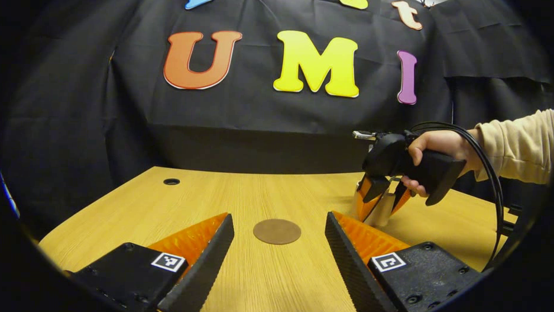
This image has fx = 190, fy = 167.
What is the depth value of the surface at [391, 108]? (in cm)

roughly 70.6 centimeters

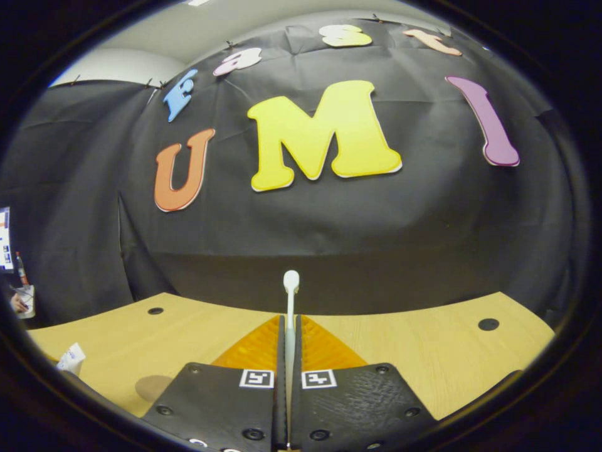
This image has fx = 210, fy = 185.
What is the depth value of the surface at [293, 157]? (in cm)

roughly 44.9 centimeters

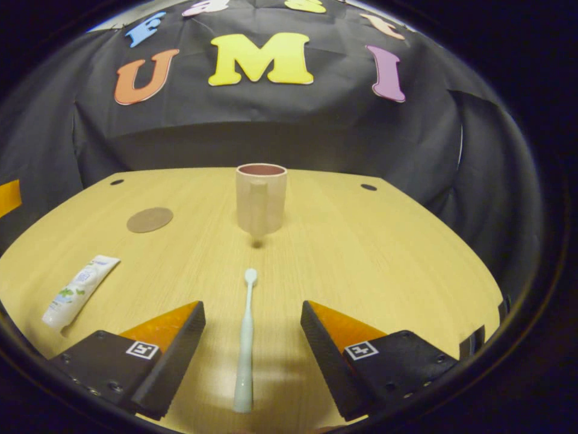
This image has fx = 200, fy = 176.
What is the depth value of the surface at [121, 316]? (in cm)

roughly 11.1 centimeters

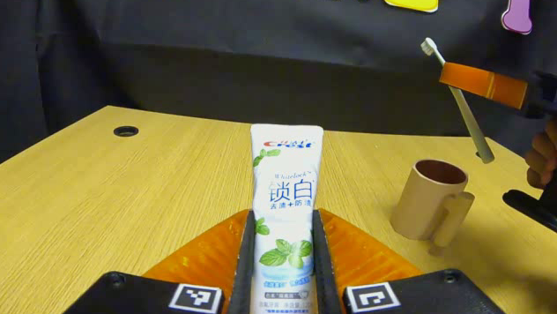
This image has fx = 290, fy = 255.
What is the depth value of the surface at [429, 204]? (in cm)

roughly 28.5 centimeters

